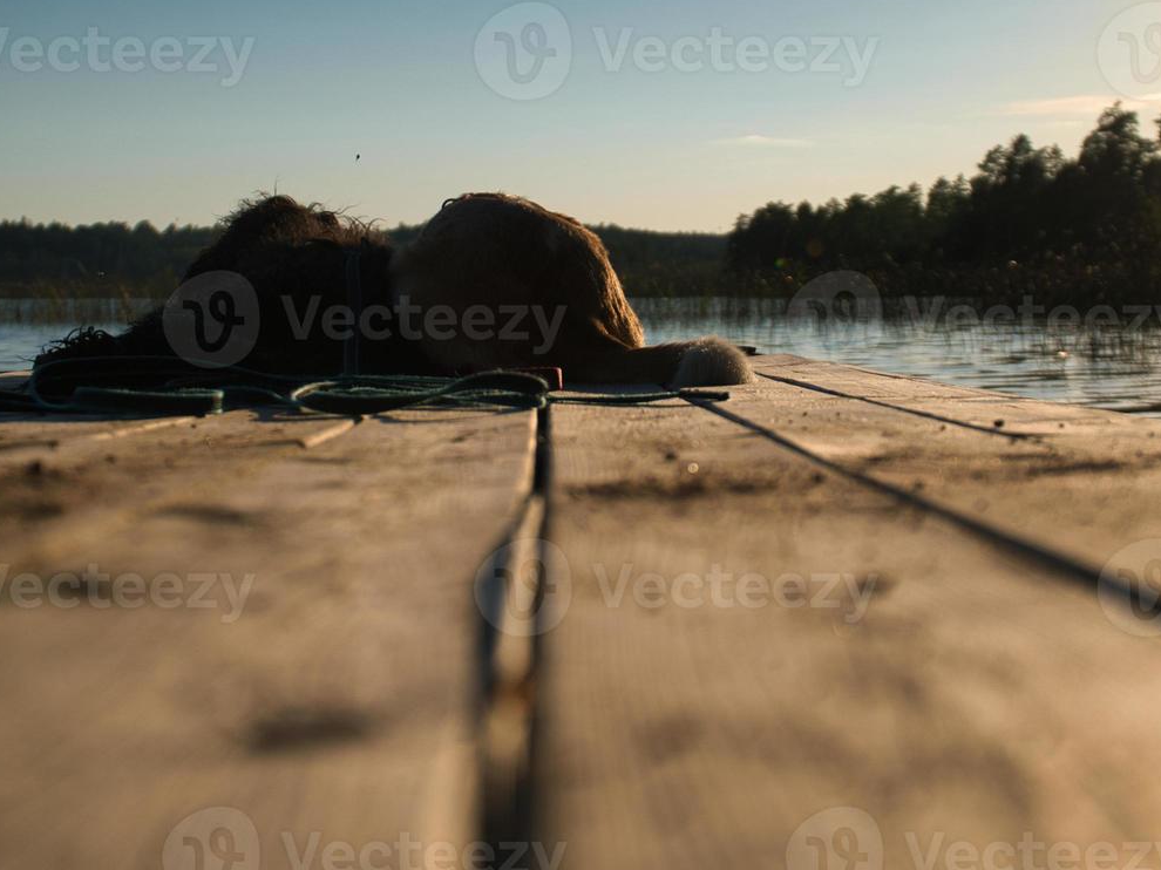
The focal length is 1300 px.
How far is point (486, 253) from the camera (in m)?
1.424
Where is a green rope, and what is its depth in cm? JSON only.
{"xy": [245, 392], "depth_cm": 120.5}
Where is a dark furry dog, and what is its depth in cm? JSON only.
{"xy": [409, 303], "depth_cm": 144.2}
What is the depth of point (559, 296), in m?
1.454
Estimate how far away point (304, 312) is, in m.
1.434
